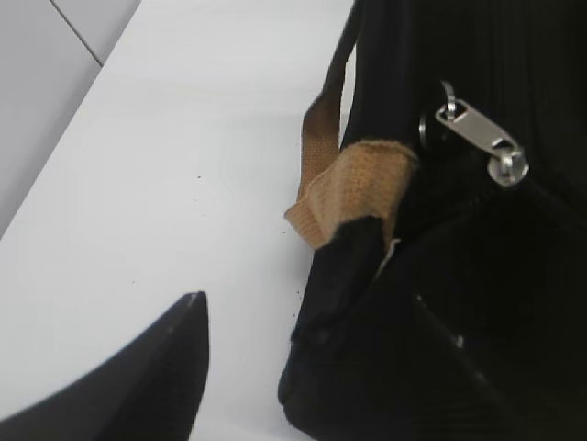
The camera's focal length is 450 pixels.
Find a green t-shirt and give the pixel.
I can't spot any green t-shirt.
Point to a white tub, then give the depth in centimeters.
I can't tell, because I don't see any white tub.
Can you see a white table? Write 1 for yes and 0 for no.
1
